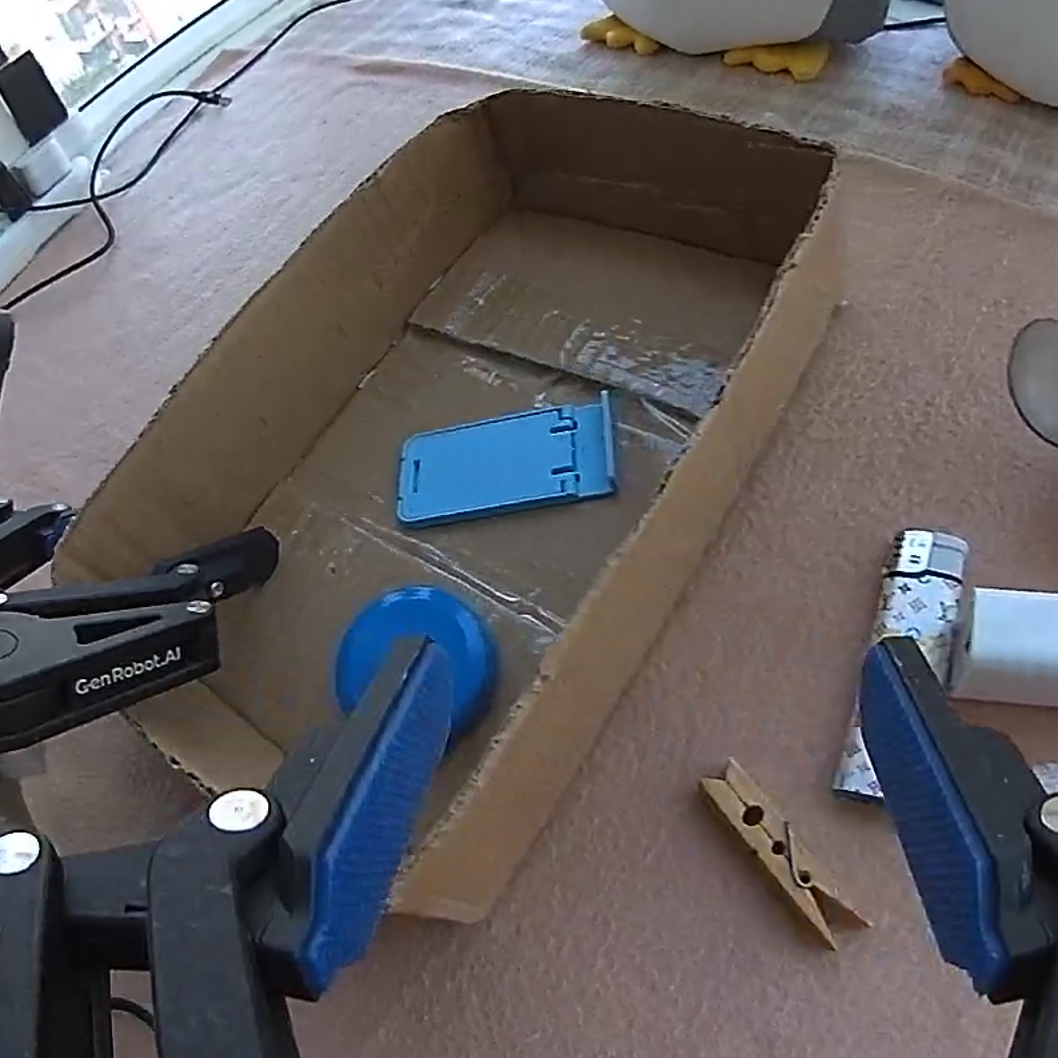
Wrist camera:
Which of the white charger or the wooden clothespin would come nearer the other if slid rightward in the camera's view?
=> The wooden clothespin.
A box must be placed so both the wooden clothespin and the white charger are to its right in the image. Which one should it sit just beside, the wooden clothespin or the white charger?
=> The wooden clothespin.
